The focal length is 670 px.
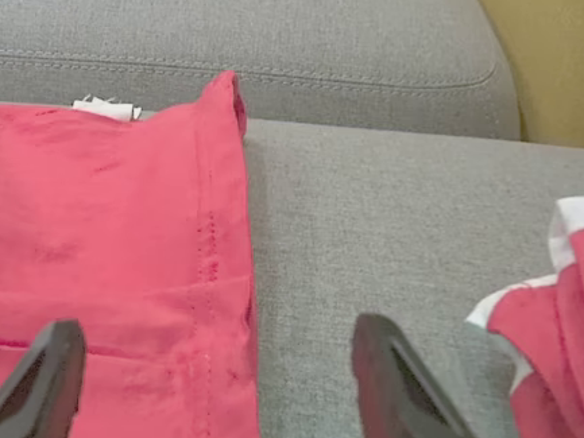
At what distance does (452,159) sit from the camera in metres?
0.313

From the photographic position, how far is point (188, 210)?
0.209m

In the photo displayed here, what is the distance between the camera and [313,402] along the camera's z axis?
6.72 inches

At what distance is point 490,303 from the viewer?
0.606 feet

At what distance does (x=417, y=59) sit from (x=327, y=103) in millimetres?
70

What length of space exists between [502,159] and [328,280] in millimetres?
144

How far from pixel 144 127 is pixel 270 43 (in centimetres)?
21.4

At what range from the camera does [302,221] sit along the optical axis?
0.794 ft

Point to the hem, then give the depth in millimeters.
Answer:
(208, 395), 148 millimeters

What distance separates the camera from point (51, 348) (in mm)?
91

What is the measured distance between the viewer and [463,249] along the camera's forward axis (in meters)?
0.240

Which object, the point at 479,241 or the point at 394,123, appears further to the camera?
the point at 394,123

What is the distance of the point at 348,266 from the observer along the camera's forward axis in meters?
0.221

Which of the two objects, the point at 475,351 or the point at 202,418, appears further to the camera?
the point at 475,351

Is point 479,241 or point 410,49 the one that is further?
point 410,49

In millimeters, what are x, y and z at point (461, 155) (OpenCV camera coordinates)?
(76, -28, 319)

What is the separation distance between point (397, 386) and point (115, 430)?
0.258 feet

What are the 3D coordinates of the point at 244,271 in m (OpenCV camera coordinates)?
(-0.013, 0.015, 0.186)
